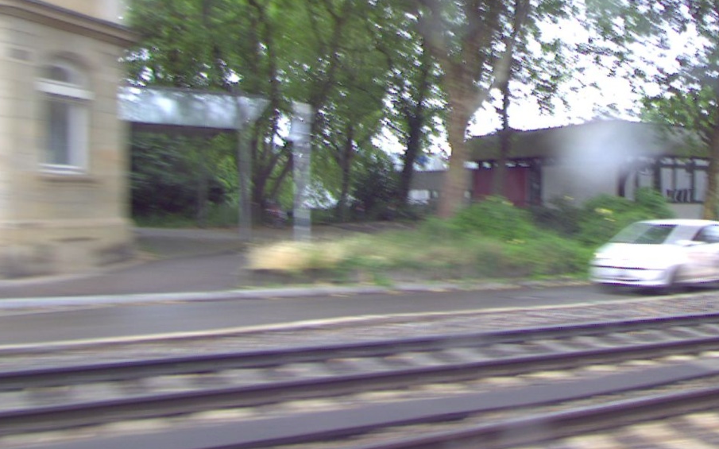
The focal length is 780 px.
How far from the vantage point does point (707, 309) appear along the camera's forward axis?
40.3 feet

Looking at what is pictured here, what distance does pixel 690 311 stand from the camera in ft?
36.5

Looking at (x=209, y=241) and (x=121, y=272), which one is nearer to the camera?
(x=121, y=272)

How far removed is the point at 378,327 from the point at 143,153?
25.1 meters

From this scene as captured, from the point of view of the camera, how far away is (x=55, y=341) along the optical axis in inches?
364

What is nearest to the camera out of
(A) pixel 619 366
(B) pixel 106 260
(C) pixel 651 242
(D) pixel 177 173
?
(A) pixel 619 366

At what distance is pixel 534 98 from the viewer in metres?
33.0

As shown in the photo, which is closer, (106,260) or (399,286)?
(399,286)

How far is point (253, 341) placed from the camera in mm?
8921

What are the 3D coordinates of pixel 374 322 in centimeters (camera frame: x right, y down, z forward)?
(21, 118, 984)

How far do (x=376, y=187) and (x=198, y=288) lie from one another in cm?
2719

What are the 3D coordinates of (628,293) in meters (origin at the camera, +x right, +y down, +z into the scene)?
(5.41, 1.33, 15.20)

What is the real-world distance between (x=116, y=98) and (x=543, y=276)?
32.7 ft

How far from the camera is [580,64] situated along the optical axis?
34.6 m

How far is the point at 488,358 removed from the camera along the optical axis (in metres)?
8.72

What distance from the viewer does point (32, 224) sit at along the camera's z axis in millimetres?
15084

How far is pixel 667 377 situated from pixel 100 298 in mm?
8986

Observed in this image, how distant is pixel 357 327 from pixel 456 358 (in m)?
1.55

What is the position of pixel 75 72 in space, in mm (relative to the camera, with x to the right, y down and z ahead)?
(-5572, -2905, 16343)

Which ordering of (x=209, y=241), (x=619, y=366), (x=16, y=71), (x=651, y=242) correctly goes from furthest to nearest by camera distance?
(x=209, y=241), (x=651, y=242), (x=16, y=71), (x=619, y=366)

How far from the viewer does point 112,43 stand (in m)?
16.9

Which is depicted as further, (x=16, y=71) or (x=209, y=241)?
(x=209, y=241)

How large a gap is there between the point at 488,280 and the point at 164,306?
703 cm
